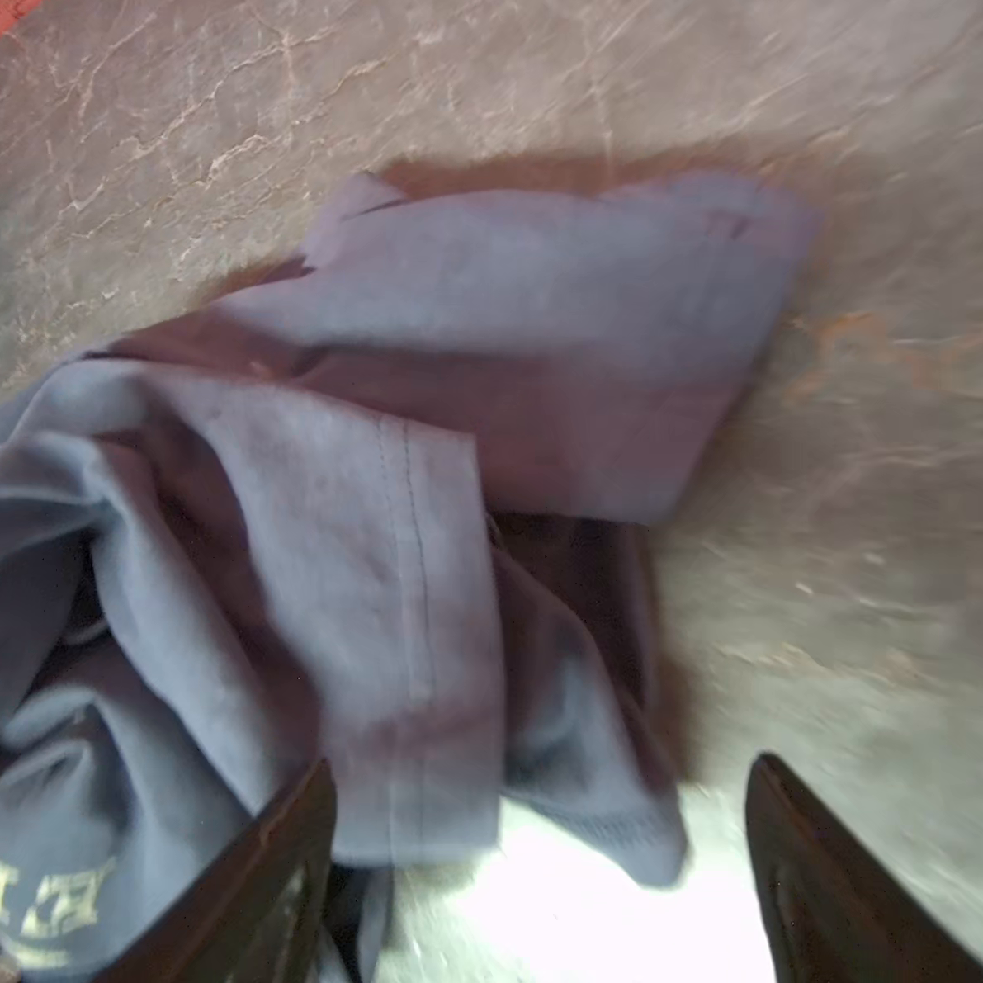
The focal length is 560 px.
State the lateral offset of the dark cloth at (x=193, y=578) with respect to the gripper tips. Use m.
Just about 0.079 m to the left.
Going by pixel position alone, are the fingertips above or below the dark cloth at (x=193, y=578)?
The fingertips appear below the dark cloth at (x=193, y=578) in the 2D image.
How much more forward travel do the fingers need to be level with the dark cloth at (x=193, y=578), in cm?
About 4.7 cm, forward only.
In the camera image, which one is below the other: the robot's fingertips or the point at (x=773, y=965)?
In the camera image, the point at (x=773, y=965) is below the robot's fingertips.
